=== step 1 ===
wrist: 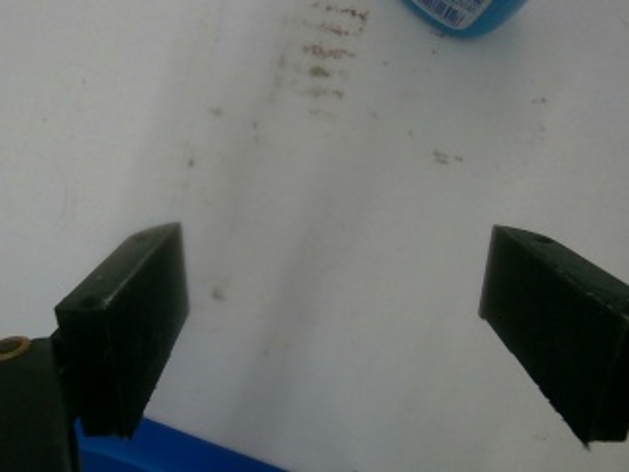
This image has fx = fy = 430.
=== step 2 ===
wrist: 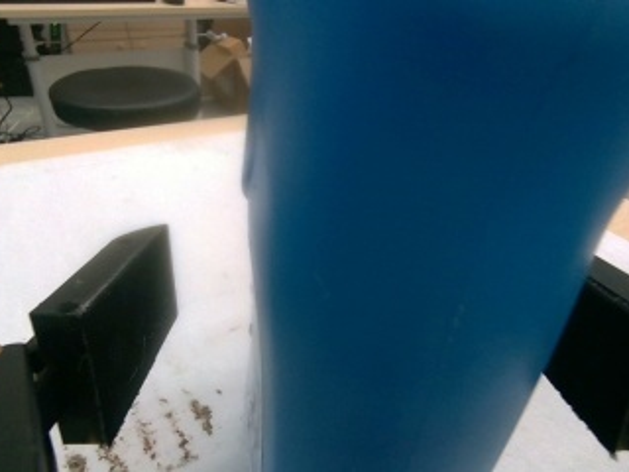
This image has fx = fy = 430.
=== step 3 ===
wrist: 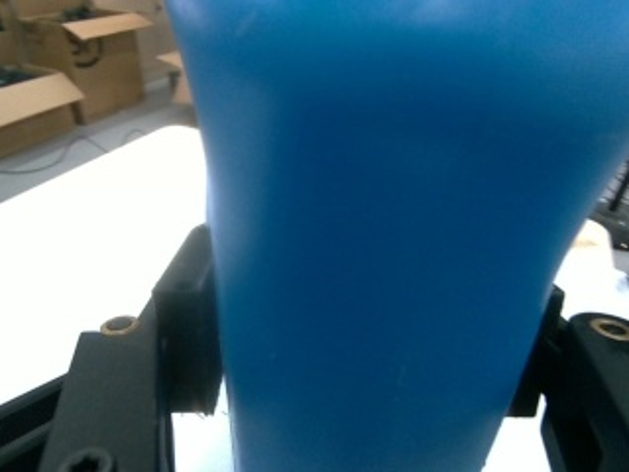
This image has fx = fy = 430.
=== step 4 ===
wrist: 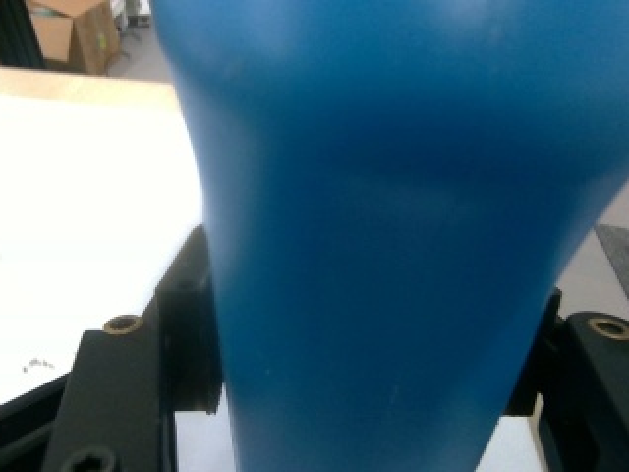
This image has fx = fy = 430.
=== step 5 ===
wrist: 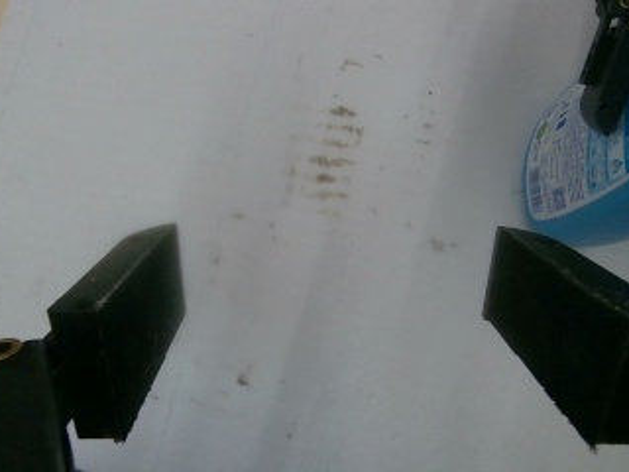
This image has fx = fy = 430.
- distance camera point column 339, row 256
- Roughly 265mm.
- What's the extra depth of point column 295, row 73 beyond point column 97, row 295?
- Roughly 214mm.
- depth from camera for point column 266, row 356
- Roughly 260mm.
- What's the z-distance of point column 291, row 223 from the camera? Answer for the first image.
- Roughly 237mm.
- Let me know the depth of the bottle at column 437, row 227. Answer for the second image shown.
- Roughly 44mm.
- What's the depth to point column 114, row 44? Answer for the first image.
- Roughly 235mm.
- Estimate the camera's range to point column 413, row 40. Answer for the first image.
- Roughly 231mm.
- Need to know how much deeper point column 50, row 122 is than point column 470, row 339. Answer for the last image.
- Roughly 39mm.
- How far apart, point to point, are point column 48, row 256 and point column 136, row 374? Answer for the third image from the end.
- Roughly 355mm.
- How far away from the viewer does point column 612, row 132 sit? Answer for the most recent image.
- Roughly 178mm.
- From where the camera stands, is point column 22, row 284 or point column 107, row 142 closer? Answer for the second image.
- Point column 22, row 284.
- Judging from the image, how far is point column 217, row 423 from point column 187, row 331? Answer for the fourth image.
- Roughly 136mm.
